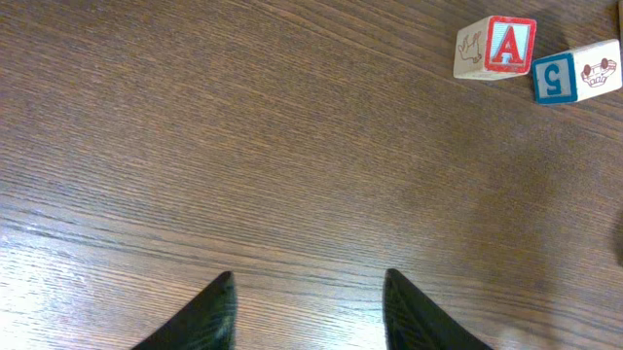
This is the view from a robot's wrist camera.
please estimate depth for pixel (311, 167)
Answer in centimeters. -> Somewhere near 20.6 centimeters.
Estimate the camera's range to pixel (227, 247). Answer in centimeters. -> 20.7 centimeters.
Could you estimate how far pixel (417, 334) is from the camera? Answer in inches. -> Pixel (417, 334) sits about 2.6 inches away.
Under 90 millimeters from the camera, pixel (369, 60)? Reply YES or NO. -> NO.
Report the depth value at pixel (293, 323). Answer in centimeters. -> Around 22.1 centimeters.
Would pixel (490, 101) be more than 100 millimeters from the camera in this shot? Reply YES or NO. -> YES.
